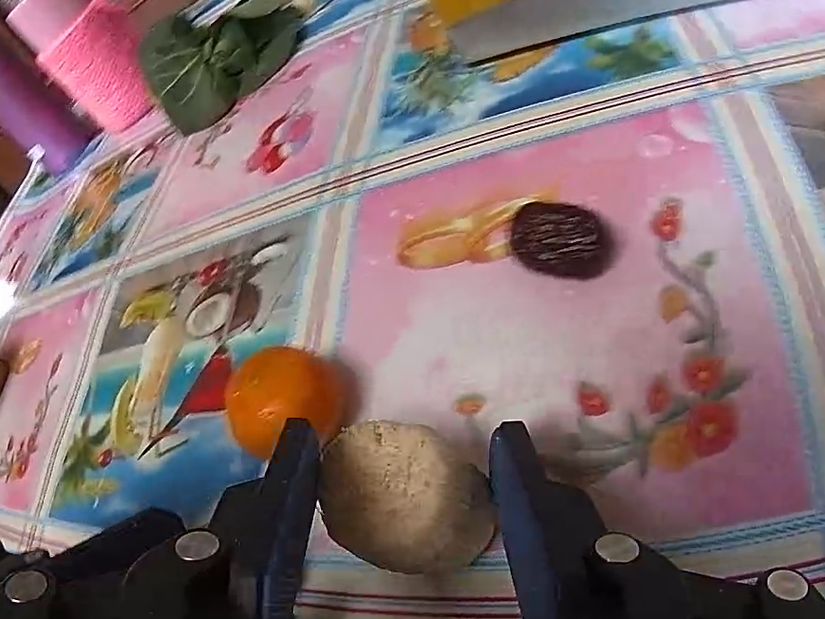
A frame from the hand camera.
### Supposing the image were spun a quarter turn four times, would the orange fruit at (278, 384) lie to the right or left of the dark brown wrinkled dried date at (558, 238)?
Left.

### If only the right half of the picture were blacked out, would the dark brown wrinkled dried date at (558, 238) be mostly blacked out too?
Yes.

### Is the strip of image to the left of the orange fruit at (278, 384) narrower than the strip to its right?
Yes.

### Treating the image as a 2D array with row 0 at the bottom, is the dark brown wrinkled dried date at (558, 238) in a higher-numbered row than the orange fruit at (278, 384)?
Yes.

